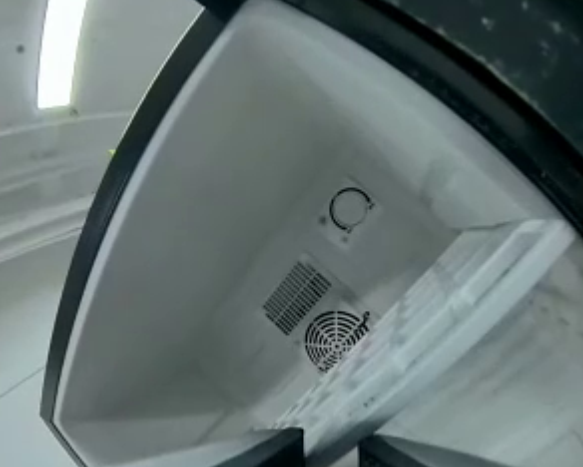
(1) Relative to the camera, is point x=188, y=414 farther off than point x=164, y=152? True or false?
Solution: True.
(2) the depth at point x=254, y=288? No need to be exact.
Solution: 14 inches.
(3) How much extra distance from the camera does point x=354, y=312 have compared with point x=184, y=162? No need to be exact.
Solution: 5 inches.
